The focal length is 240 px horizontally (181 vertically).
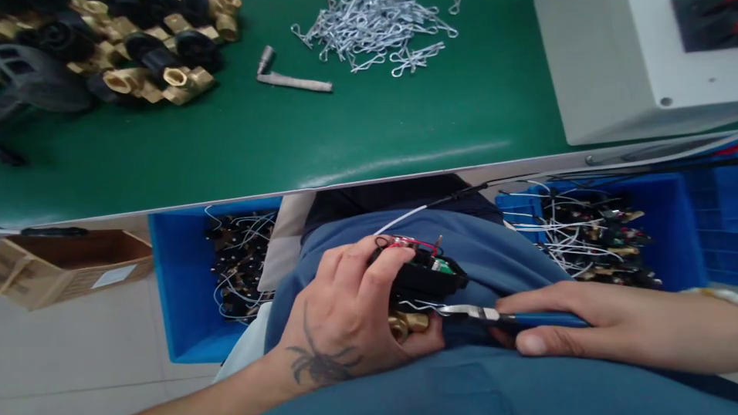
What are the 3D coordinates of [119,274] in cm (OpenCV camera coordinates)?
(-83.4, 30.0, 80.4)

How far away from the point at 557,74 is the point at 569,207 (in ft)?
2.373

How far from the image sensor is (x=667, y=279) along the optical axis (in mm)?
742

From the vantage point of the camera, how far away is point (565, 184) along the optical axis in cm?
69.8

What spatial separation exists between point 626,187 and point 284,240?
0.998m

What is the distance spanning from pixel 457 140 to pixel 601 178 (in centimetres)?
68.7

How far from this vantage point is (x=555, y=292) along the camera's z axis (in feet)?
0.501

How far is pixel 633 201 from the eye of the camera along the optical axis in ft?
2.389

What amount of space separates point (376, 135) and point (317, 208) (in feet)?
0.715

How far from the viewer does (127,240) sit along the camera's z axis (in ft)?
3.503

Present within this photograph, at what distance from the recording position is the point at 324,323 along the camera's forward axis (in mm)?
145

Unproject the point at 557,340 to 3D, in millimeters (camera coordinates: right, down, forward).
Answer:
(102, 96, 128)

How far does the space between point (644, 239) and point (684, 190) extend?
237 millimetres

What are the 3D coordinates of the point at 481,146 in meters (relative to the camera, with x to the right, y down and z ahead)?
(0.105, -0.075, 0.231)

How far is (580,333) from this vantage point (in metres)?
0.128

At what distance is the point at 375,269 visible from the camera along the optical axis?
141 mm

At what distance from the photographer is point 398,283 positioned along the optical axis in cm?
16.1
